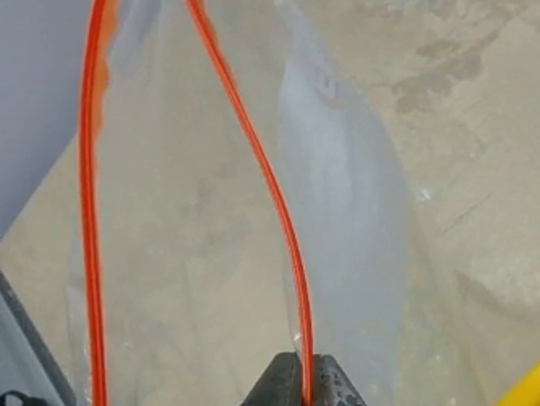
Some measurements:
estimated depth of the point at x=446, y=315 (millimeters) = 363
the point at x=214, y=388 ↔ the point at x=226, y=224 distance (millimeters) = 109
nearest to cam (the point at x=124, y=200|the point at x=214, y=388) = point at x=214, y=388
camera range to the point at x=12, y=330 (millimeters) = 571
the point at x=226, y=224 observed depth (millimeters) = 483
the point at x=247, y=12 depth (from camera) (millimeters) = 548
